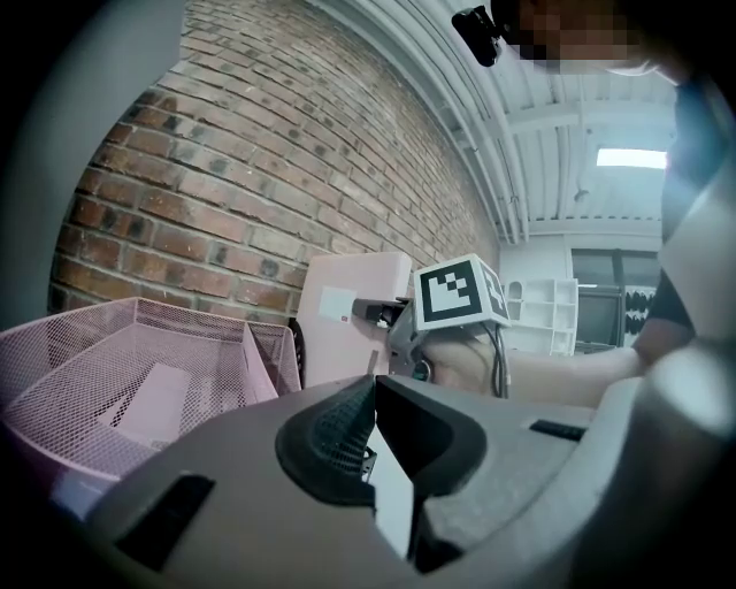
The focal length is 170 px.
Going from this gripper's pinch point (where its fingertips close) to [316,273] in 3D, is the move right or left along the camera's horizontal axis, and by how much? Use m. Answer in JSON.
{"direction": "left", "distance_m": 0.121}

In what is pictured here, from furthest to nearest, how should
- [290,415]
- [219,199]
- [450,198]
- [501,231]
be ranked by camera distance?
[501,231]
[450,198]
[219,199]
[290,415]

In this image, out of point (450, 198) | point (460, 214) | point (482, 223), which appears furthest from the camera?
point (482, 223)

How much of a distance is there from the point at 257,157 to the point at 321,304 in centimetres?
36.4

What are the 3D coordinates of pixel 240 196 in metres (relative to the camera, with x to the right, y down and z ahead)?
(-0.269, -0.194, 0.283)

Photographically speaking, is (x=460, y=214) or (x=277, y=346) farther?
(x=460, y=214)

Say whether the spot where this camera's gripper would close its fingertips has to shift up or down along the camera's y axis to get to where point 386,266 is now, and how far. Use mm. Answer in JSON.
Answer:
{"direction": "up", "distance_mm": 88}

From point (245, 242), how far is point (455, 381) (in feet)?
1.362

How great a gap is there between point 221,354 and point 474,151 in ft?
6.117

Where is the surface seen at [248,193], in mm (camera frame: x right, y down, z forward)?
(-258, -203, 294)

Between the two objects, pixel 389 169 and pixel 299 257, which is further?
pixel 389 169

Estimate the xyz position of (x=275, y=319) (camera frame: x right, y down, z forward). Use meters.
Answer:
(-0.212, 0.066, 0.353)

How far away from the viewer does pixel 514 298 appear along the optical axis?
198.7 centimetres

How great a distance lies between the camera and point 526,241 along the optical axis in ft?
6.774

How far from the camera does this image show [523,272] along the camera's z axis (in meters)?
2.078

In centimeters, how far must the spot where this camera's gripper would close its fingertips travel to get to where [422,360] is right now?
7.6

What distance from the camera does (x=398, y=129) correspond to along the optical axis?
0.607 metres

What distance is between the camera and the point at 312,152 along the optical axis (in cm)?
37.6

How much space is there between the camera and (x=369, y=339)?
0.765 ft

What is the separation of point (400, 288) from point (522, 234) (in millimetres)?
2972

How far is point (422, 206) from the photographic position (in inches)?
28.95

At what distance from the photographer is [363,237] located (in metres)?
0.515

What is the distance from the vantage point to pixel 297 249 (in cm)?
38.0

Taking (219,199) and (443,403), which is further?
(219,199)

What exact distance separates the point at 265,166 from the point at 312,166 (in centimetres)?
12.2

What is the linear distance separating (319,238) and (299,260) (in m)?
0.076

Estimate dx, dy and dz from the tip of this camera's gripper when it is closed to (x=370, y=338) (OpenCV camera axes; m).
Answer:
(-0.008, 0.014, 0.123)
